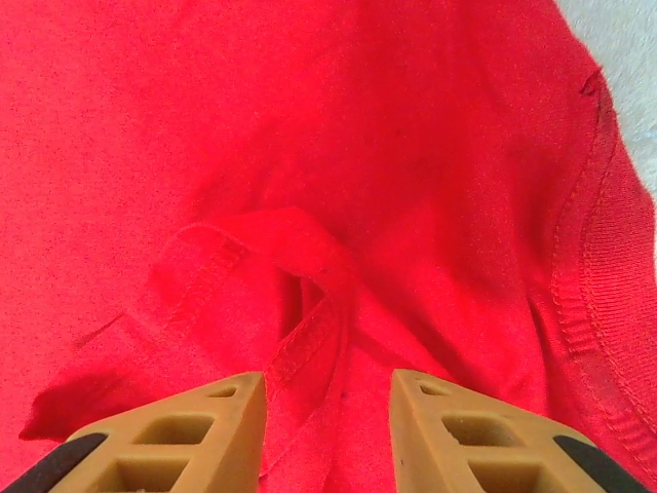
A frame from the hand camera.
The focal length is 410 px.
What depth would a depth sensor at the camera report for the point at [93, 229]? I need it in cm. Number only.
15.0

What depth would a depth sensor at the camera report for the point at [21, 448]? I need it in cm. Number only.
18.7

What depth would a depth sensor at the camera report for the point at [112, 63]? I need it in cm. Number only.
13.0

What depth would a depth sensor at the camera report for the point at [528, 123]? I need it in cm. Number only.
10.0

What depth would a depth sensor at the camera report for the point at [487, 50]? I need it in cm. Number only.
10.0

